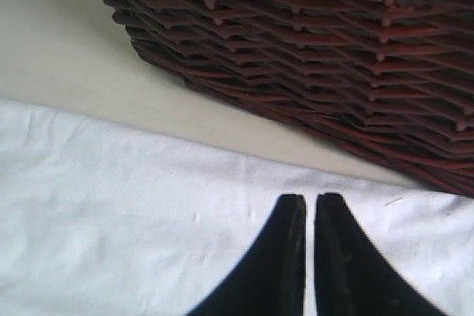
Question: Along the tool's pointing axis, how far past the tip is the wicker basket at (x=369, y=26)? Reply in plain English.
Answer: In the gripper's forward direction, the gap from the tips to the wicker basket at (x=369, y=26) measures 0.087 metres.

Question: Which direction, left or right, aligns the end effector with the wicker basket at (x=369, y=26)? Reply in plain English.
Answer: Compared with the jaws, the wicker basket at (x=369, y=26) is off to the right.

